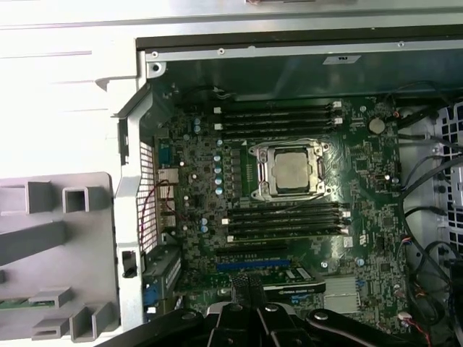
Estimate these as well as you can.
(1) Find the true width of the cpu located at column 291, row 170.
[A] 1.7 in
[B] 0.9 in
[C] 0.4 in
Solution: A
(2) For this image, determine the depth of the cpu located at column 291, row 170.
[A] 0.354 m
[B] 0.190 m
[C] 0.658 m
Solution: A
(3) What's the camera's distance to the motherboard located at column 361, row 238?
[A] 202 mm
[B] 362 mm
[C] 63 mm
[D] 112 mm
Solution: B
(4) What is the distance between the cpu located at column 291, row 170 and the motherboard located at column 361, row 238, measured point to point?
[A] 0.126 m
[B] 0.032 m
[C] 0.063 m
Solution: A
